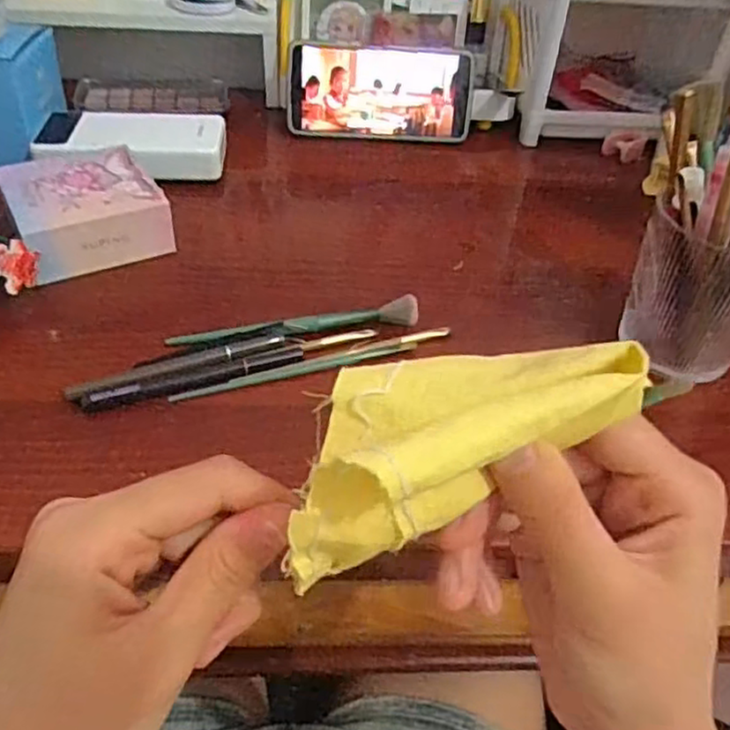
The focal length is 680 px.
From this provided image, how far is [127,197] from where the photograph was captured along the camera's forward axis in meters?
0.46

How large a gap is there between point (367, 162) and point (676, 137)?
0.34 meters

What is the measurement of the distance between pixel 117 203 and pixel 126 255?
35 millimetres

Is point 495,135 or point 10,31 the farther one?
point 495,135

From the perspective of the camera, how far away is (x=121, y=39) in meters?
0.63

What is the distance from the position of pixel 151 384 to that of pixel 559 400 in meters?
0.27

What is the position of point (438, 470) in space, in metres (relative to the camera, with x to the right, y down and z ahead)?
(0.016, 0.023, 0.149)

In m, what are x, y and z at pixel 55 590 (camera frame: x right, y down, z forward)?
(-0.080, 0.059, 0.177)

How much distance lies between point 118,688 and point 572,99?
0.68 metres

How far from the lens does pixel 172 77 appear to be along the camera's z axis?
661mm

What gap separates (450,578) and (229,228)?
1.338 feet

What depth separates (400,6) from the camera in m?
0.68

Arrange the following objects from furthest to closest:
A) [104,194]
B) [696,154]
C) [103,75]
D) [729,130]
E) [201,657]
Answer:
[103,75]
[729,130]
[104,194]
[696,154]
[201,657]

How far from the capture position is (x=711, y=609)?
0.646 ft

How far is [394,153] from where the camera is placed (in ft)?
2.17

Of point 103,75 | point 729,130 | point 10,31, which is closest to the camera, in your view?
point 10,31

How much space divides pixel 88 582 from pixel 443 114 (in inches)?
21.72

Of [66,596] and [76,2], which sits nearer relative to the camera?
[66,596]

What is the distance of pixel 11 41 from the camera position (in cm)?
50.4

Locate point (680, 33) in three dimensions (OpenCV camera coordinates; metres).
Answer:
(0.338, -0.355, 0.730)

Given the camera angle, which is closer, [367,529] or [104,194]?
[367,529]

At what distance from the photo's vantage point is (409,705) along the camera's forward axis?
0.50m

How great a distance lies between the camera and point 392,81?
613mm
